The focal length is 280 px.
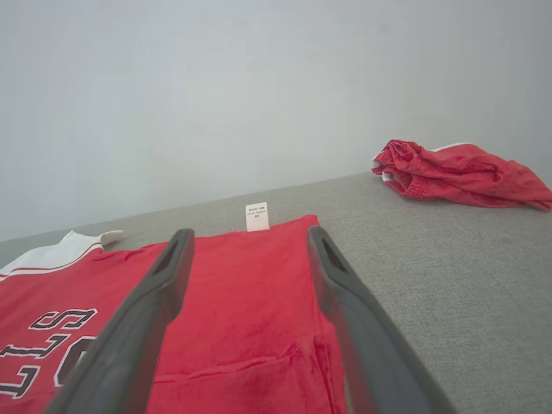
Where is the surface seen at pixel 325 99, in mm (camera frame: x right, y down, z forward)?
(99, -215, 589)

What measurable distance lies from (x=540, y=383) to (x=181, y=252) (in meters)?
0.22

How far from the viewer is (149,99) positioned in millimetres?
577

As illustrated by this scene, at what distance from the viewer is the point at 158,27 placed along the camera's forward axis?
530mm

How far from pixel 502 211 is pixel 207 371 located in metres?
0.34

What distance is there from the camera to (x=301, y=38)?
54.6 centimetres

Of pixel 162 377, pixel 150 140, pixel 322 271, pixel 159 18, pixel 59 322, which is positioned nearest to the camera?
pixel 322 271

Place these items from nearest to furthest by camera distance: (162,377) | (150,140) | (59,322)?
(162,377)
(59,322)
(150,140)

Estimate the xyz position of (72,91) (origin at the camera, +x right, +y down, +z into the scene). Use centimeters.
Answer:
(-41.5, -23.7, 56.5)

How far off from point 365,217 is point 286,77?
360mm

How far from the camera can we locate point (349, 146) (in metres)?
0.63

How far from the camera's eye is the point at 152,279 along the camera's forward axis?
0.08m

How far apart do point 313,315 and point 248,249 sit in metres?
0.12

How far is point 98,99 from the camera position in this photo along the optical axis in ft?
1.88

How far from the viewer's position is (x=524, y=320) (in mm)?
196

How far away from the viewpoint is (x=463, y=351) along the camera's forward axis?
0.18 metres

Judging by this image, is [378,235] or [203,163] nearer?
[378,235]

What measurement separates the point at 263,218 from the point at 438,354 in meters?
0.20

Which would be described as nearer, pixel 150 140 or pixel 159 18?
pixel 159 18

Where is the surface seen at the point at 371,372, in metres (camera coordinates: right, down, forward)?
(0.021, 0.036, 0.059)

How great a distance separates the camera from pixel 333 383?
0.16m

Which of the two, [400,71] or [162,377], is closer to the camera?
[162,377]

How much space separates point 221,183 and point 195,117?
151mm
